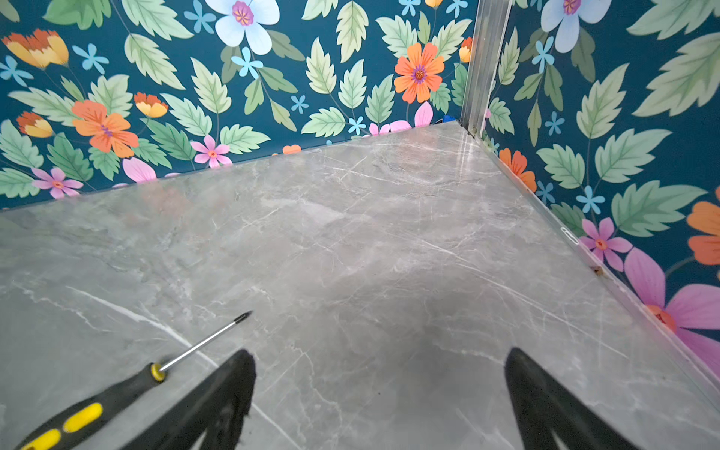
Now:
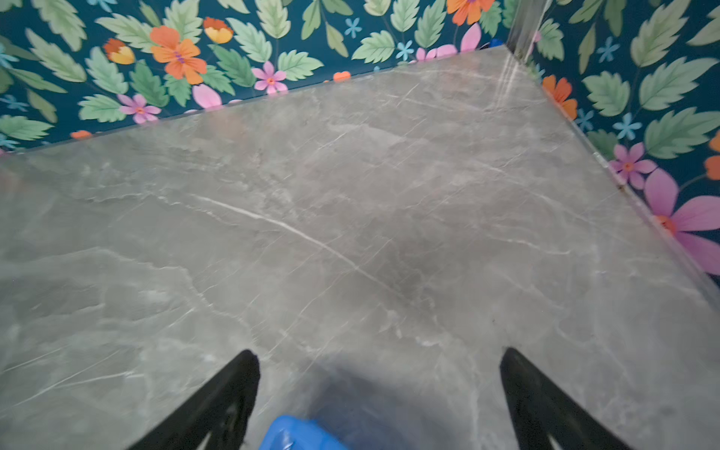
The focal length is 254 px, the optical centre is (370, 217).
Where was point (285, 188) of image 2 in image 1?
[188, 278]
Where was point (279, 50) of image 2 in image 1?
[221, 125]
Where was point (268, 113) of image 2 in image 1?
[199, 186]
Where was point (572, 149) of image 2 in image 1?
[532, 226]
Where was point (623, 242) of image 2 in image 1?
[615, 353]
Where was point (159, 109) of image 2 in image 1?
[81, 183]
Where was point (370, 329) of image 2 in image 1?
out of view
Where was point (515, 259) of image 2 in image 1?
[471, 383]
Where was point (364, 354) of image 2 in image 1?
out of view
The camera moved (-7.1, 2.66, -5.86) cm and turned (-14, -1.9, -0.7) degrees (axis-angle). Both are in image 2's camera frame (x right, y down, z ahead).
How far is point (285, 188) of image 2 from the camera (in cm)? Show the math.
Same point in image 1: (188, 278)
Lens distortion: small
Corrected for the turn = (188, 278) rotated by (14, 1.9, 0.7) degrees = (205, 212)
Disparity in x = 205 − 285 = -80 px
Pixels from centre = 205 − 370 = -165 px
Depth = (focal length × move right − pixels from centre × move ahead) / disparity = (254 × (-7.1) − (-165) × (-5.86)) / (-80) = (-1803.4 − 966.9) / (-80) = -2770.3 / (-80) = 34.6 cm
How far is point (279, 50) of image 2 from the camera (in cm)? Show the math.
Same point in image 1: (221, 125)
Lens distortion: small, but non-square pixels can throw off triangulation
Estimated depth ≈ 42.0 cm
